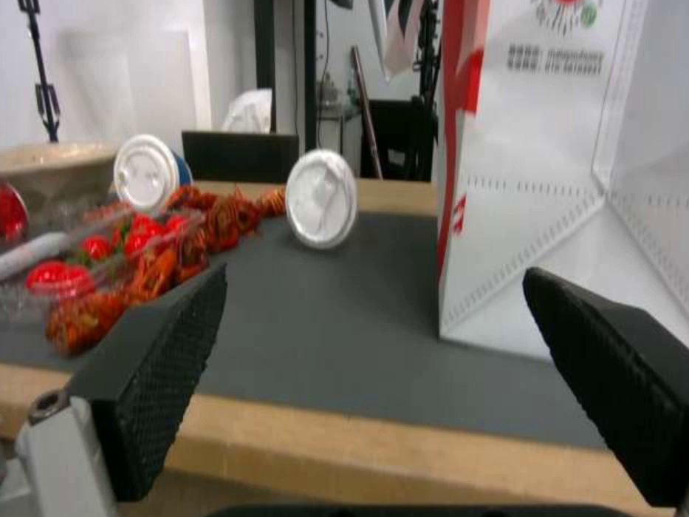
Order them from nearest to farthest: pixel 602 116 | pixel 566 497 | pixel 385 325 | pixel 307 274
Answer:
1. pixel 566 497
2. pixel 602 116
3. pixel 385 325
4. pixel 307 274

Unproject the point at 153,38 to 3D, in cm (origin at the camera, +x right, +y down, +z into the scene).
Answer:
(-41.1, -35.4, 76.2)

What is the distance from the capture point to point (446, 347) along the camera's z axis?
0.908 ft

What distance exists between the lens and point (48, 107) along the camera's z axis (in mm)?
730

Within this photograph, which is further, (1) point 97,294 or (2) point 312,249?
(2) point 312,249

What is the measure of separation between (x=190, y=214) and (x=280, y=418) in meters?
0.288

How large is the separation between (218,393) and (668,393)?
0.222m

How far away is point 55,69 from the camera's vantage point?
864 mm

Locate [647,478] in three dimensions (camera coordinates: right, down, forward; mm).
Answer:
(66, 36, 77)

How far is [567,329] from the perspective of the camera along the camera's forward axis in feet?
0.325

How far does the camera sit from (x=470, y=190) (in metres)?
0.249

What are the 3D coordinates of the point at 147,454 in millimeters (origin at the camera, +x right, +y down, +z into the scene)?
(-40, 30, 72)

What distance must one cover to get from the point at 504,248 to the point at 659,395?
0.622 feet

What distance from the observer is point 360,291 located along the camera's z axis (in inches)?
13.93

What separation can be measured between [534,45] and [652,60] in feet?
0.217

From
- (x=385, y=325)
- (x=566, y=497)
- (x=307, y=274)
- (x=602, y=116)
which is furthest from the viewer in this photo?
(x=307, y=274)

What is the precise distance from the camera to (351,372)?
25.2cm

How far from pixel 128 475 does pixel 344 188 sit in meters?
0.360

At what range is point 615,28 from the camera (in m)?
0.212

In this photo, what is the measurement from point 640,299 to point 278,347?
0.836ft

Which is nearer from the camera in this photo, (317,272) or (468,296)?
(468,296)

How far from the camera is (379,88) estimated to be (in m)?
2.702
